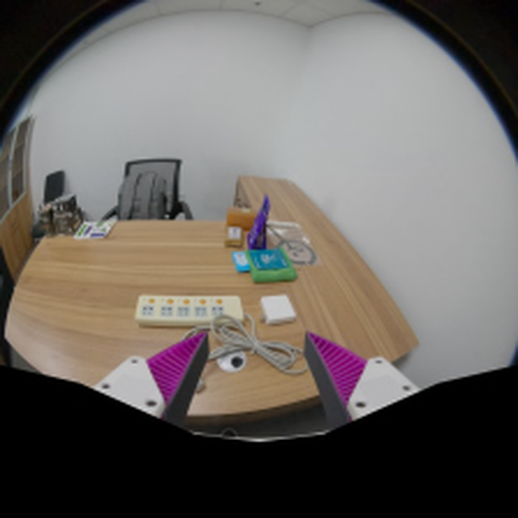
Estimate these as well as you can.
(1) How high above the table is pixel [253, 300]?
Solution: Its height is 0.000 m.
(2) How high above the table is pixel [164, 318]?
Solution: It's 0.033 m up.
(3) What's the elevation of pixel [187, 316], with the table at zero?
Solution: Its height is 0.034 m.
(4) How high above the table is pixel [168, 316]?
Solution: It's 0.035 m up.
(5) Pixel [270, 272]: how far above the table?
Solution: Its height is 0.025 m.
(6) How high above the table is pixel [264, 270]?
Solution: It's 0.025 m up.
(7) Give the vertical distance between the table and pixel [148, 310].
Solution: Its height is 0.035 m.
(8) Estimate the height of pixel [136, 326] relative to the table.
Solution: Its height is 0.000 m.
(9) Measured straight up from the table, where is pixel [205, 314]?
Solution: It's 0.033 m up.
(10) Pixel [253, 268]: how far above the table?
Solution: Its height is 0.025 m.
